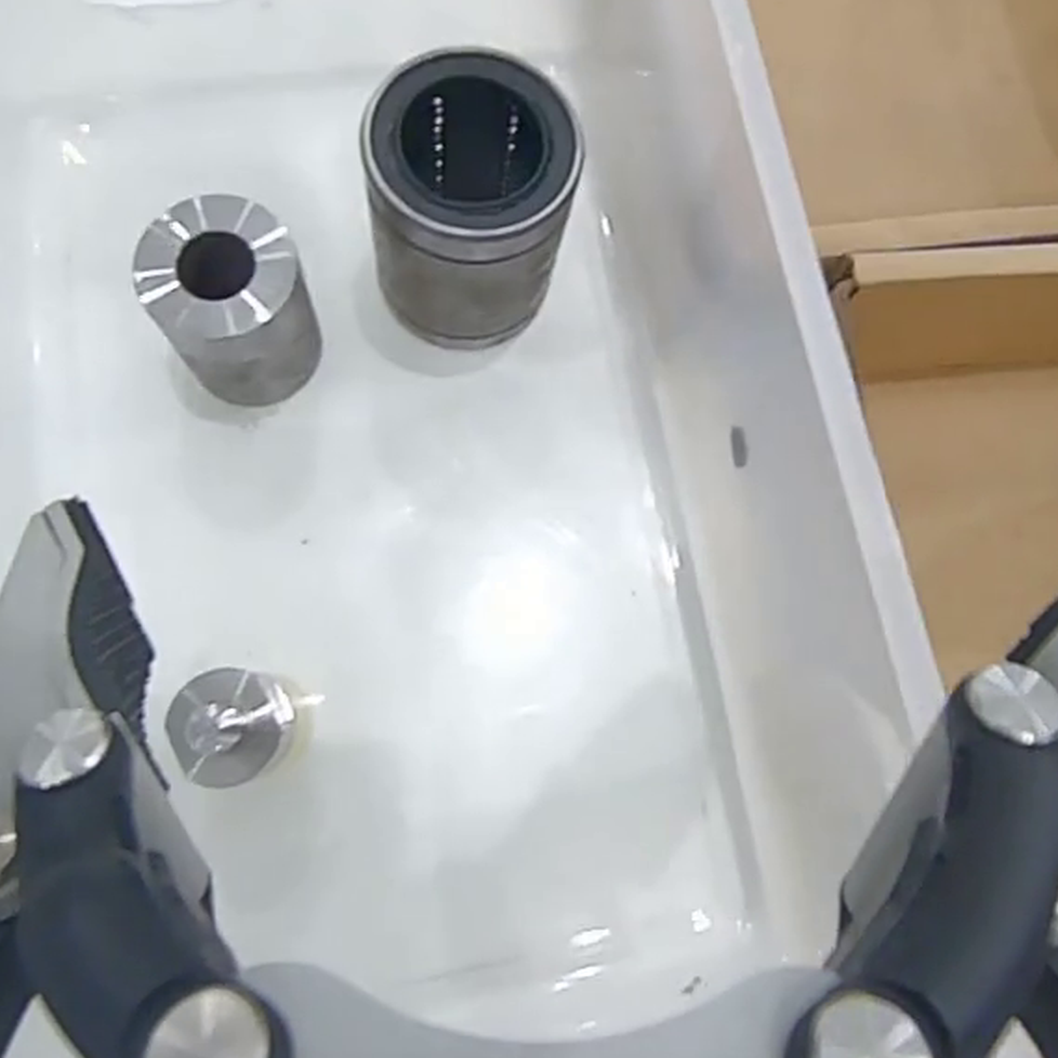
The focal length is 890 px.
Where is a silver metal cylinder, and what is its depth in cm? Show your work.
Pixel: (216, 277)
Edges: (172, 343), (296, 252)
Span in the image = √((296 - 172)² + (343 - 252)²) = 154 px
Physical span ≈ 3.6 cm
Distance = focal length × physical span / span in the image = 890 × 3.6 / 154 = 20.8 cm
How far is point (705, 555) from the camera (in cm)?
25.2
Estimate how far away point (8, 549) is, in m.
0.233
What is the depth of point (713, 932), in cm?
23.5
